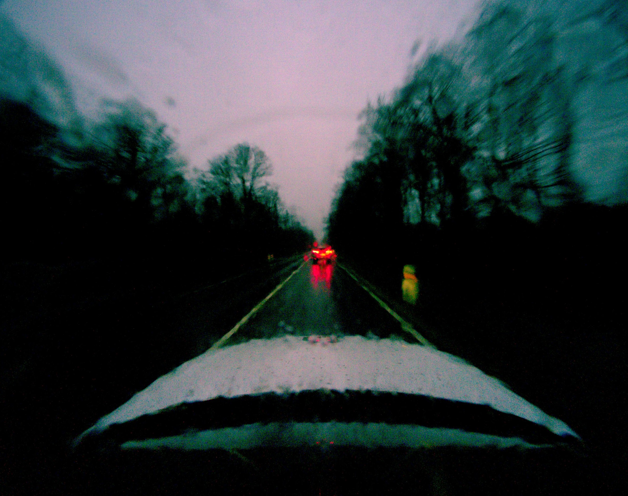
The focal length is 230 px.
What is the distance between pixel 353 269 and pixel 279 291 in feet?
28.1

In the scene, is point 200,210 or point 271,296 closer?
point 271,296

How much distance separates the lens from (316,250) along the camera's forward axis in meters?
22.5

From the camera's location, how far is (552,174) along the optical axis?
10.9 meters

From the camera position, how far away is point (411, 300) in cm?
636

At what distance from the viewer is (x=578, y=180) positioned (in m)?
10.4

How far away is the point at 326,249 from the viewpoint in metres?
22.6

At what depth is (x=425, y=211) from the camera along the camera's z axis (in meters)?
23.7

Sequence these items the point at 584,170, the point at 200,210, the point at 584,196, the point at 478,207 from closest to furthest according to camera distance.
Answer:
the point at 584,170
the point at 584,196
the point at 478,207
the point at 200,210

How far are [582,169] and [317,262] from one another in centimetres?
1753

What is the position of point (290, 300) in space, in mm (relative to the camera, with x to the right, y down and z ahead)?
(-837, 1573, 6941)

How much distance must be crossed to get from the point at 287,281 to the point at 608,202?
14.8 meters

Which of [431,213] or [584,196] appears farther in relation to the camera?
[431,213]

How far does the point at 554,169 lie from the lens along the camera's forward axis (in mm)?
10475

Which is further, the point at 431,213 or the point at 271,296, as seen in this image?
the point at 431,213

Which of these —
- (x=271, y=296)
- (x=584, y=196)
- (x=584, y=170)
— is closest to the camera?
(x=271, y=296)

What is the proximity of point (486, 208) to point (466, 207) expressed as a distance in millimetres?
1109

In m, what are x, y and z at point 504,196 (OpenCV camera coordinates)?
(8.56, -2.28, 10.79)

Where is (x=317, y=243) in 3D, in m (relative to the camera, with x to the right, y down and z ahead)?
(-0.12, -0.31, 22.53)

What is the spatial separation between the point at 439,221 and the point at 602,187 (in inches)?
308

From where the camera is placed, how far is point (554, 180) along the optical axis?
1063 cm

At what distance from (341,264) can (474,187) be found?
11.1 meters

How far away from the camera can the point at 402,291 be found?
7819 mm
